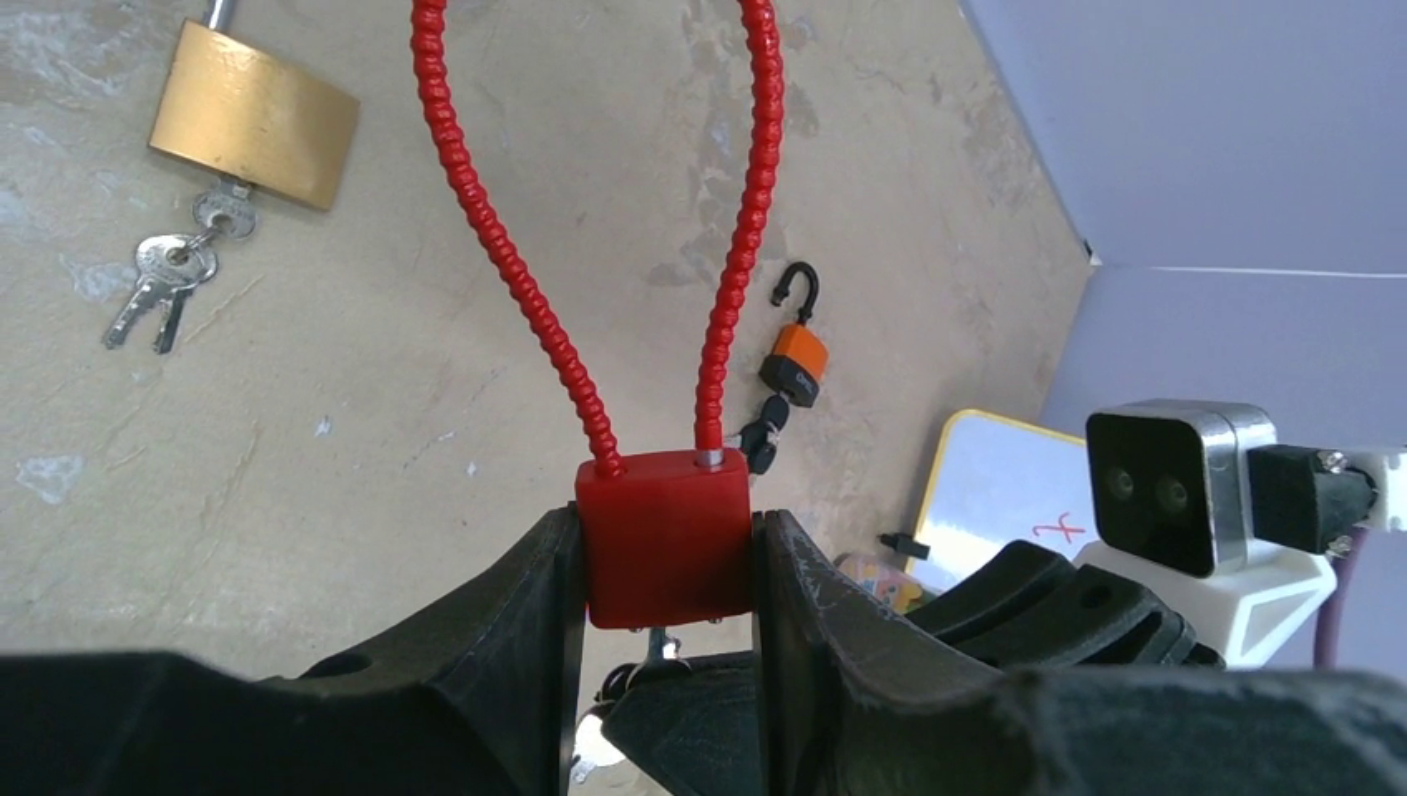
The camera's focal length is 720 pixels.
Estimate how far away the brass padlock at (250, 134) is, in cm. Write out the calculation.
Real size ≈ 4.4 cm
Edge pixels: (235, 176), (278, 59)
Size in the image = √((278 − 235)² + (176 − 59)²) = 125 px
Depth = focal length × real size ÷ size in the image = 720 × 4.4 ÷ 125 = 25.3 cm
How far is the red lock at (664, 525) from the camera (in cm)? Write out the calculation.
Real size ≈ 3.4 cm
Edge pixels: (659, 453), (672, 625)
Size in the image = √((672 − 659)² + (625 − 453)²) = 172 px
Depth = focal length × real size ÷ size in the image = 720 × 3.4 ÷ 172 = 14.2 cm
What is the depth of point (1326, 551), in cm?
16.1
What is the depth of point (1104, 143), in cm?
68.4
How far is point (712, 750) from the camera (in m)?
0.150
